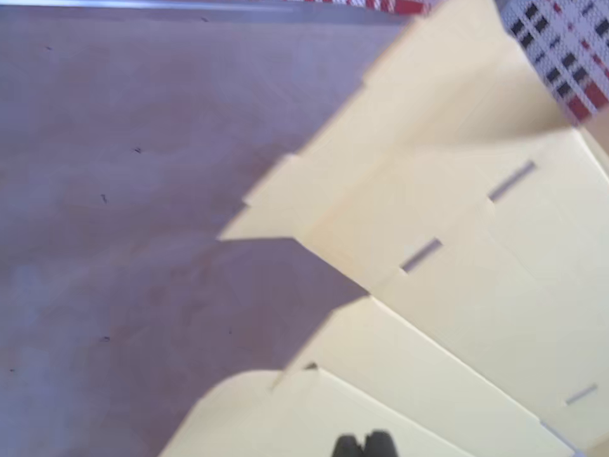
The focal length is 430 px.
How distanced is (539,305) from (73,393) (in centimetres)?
25.9

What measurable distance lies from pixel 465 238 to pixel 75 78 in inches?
13.17

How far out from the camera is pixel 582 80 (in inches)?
26.53

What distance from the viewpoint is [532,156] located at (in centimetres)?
14.1

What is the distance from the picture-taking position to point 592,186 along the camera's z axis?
5.83 inches

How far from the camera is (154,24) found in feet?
1.388

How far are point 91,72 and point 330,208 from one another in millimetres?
305

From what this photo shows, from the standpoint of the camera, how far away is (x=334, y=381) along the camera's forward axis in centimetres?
19.8

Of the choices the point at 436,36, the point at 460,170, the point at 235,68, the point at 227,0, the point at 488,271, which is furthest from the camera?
the point at 227,0

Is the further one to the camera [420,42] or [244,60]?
[244,60]

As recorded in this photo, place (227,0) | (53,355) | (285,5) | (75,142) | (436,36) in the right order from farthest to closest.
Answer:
(285,5), (227,0), (75,142), (53,355), (436,36)

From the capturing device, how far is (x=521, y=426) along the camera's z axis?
0.771 ft

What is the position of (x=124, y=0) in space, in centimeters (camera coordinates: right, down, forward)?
(-17.2, -20.8, 44.1)

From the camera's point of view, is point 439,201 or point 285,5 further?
point 285,5

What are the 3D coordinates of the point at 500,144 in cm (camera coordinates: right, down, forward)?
(6.8, -2.7, 13.9)

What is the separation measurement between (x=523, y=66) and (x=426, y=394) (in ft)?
0.499

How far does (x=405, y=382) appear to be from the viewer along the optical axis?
0.673ft

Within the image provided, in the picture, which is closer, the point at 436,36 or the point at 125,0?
the point at 436,36

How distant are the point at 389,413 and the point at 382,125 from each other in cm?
14.1

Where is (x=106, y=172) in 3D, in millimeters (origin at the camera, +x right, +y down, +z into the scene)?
(-143, -39, 339)

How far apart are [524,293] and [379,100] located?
109 mm

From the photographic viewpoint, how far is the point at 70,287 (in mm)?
295

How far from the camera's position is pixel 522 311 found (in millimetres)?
185
